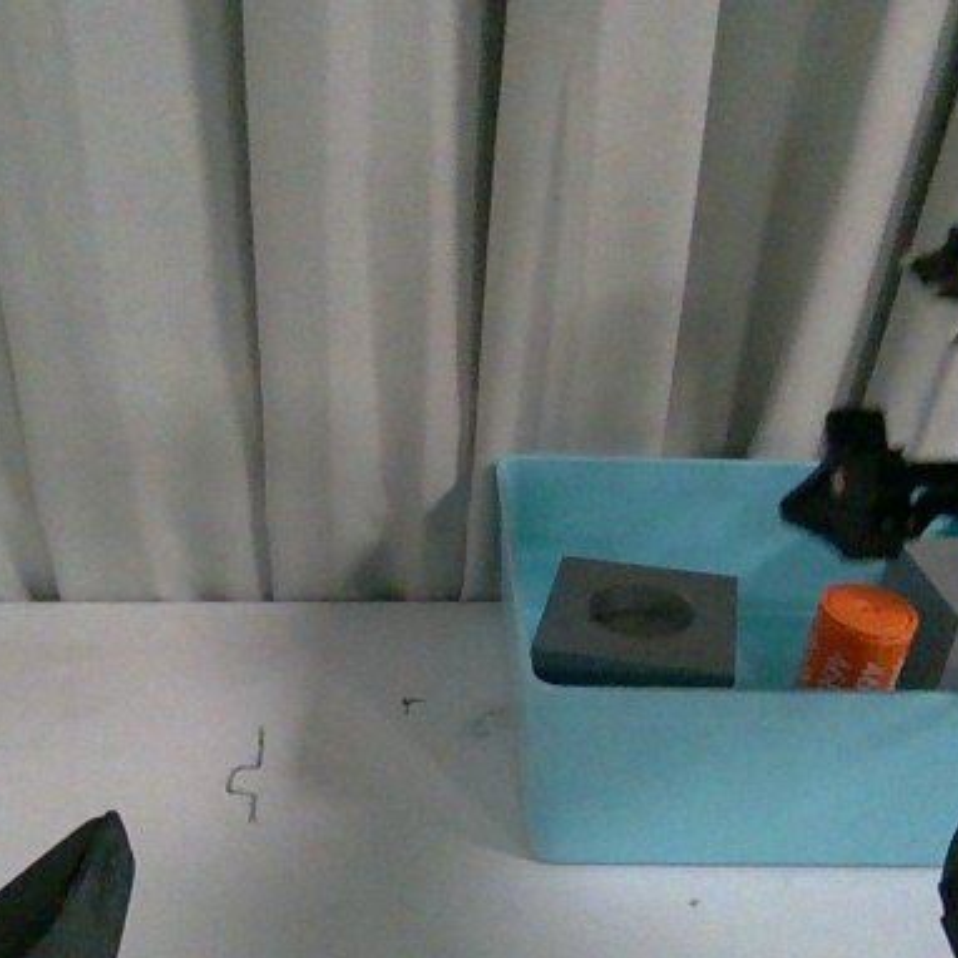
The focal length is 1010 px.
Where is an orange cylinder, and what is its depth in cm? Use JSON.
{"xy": [863, 625], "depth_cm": 44.2}
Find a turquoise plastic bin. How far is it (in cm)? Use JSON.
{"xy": [763, 771], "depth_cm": 41.6}
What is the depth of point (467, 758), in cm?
51.5
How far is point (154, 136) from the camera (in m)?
0.479
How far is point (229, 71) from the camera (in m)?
0.471
